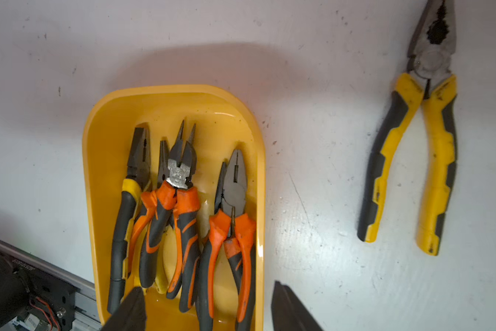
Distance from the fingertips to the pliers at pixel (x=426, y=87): 197 millimetres.
